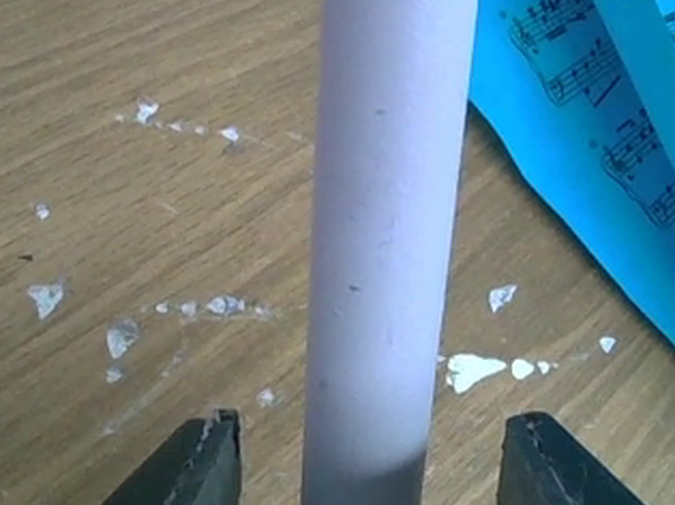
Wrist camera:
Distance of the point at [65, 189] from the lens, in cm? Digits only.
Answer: 16.3
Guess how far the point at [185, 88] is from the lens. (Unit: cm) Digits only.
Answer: 18.0
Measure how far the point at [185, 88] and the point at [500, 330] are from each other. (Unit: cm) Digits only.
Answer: 8.5
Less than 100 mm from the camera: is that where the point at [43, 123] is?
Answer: No
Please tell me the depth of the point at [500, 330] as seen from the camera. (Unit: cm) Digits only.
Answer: 18.0
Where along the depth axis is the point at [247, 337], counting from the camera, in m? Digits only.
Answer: 0.163
